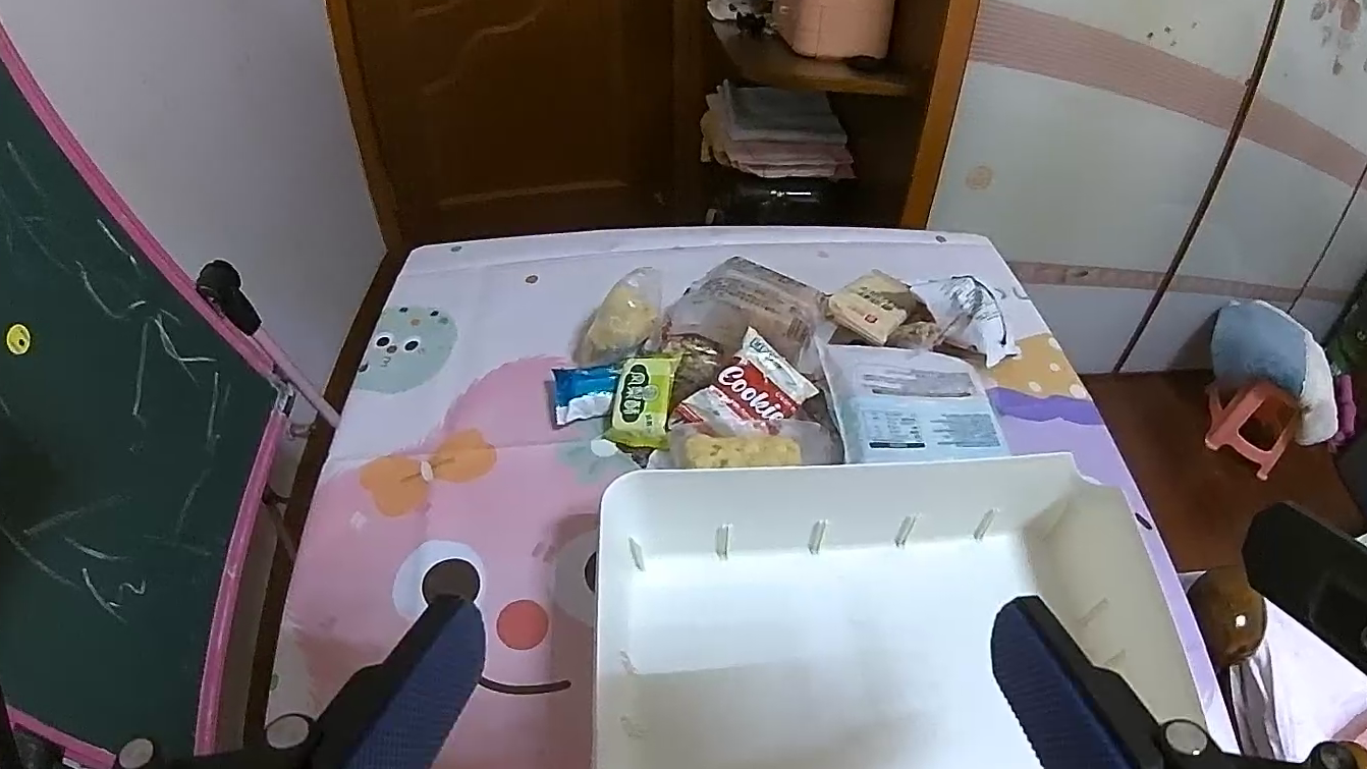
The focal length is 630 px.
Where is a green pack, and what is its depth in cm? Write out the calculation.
Location: (644, 399)
Edges: (634, 449), (648, 355)
Size in pixels = √((648 - 634)² + (449 - 355)²) = 95 px
Physical size ≈ 7.0 cm
Distance from the camera = focal length · physical size / size in pixels = 630 · 7.0 / 95 = 46.4 cm
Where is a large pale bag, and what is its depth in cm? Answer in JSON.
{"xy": [924, 415], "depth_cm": 44.3}
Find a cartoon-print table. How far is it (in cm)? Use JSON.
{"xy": [430, 511], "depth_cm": 40.8}
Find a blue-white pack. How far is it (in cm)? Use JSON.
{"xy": [583, 394], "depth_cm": 45.7}
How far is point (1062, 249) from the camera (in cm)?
116.4
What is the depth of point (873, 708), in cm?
33.5
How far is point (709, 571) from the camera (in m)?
0.389
